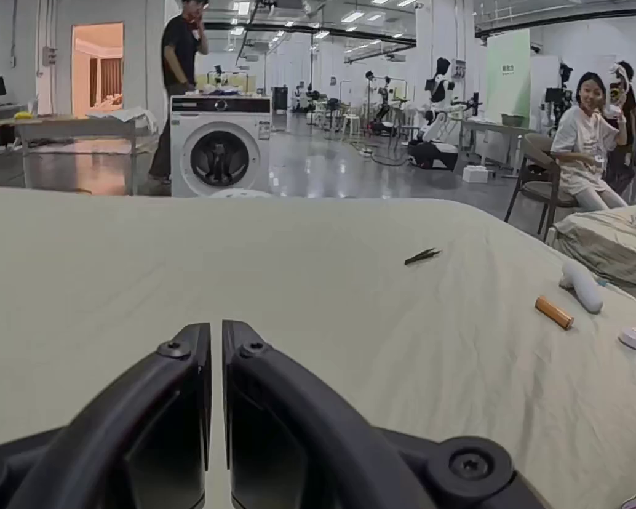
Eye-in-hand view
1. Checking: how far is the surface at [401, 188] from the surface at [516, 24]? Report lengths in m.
8.81 metres
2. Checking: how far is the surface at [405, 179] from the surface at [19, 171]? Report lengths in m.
4.63 metres
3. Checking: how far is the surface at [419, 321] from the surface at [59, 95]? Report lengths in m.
7.40 metres
